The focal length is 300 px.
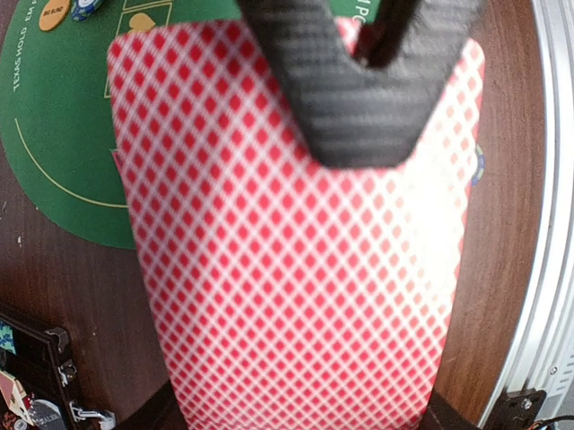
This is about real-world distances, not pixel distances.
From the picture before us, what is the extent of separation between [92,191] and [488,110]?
0.344 metres

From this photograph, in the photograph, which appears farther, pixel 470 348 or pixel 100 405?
pixel 100 405

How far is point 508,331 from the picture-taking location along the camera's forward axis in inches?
8.71

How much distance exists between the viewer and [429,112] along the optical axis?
1.43 inches

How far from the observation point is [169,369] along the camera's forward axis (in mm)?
63

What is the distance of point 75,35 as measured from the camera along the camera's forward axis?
20.8cm

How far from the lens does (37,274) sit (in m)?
0.246

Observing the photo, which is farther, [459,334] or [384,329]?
[459,334]

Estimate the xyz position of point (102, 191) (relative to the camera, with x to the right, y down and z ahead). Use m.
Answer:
(-0.167, -0.029, 0.225)

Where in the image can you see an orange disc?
(56,11)

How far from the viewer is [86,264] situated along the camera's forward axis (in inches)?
9.39

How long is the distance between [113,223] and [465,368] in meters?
0.343

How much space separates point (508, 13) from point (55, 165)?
0.454m

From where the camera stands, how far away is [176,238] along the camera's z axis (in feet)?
0.174

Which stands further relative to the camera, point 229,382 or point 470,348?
point 470,348

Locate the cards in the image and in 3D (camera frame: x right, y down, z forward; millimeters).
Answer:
(296,269), at (0, 8, 53)

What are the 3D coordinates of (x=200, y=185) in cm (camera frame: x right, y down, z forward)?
(-1.6, -0.7, 4.9)

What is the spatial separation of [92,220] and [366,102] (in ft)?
0.894

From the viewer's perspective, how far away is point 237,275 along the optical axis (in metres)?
0.054
